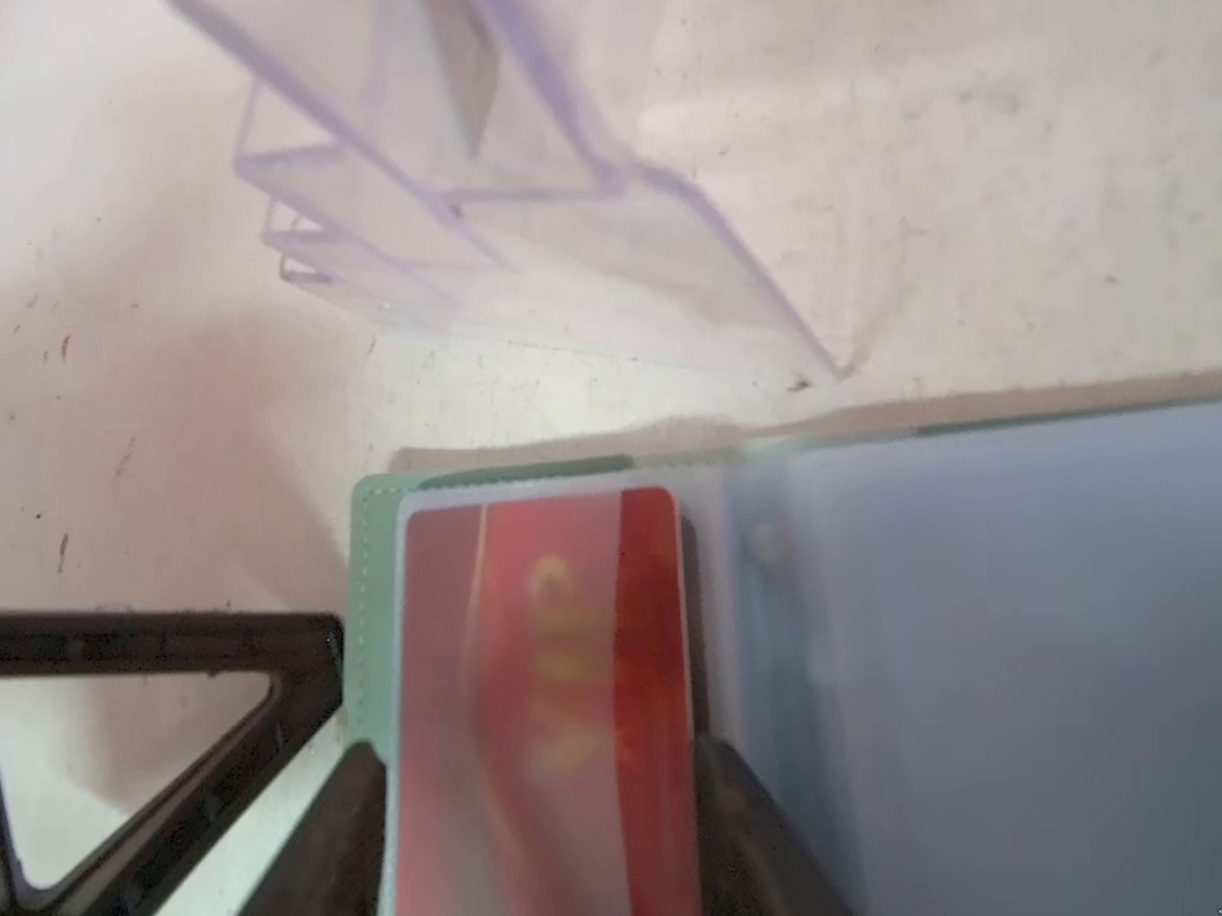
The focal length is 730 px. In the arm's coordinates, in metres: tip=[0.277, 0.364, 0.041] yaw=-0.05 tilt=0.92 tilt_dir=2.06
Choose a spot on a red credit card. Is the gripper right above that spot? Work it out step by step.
Red credit card: pixel (544, 619)
Where the gripper would land: (584, 758)
Offset right in the image ≈ -0.007 m
Offset up in the image ≈ 0.019 m
Image right, in the arm's axes = (cos(yaw), sin(yaw)) = (cos(-0.05), sin(-0.05)) = (0.999, -0.050)
Image up, in the arm's axes = (-sin(yaw), cos(yaw)) = (0.050, 0.999)
Move = offset right × image right + offset up × image up = -0.007 × (0.999, -0.050) + 0.019 × (0.050, 0.999) = (-0.006, 0.019) m
New position = tip + move = (0.277, 0.364) + (-0.006, 0.019) = (0.271, 0.383) m
Distance to move = √((-0.006)² + 0.019²) = 0.01992 m
Lined up (within 0.02 m)? 0.01992 < 0.02, so yes
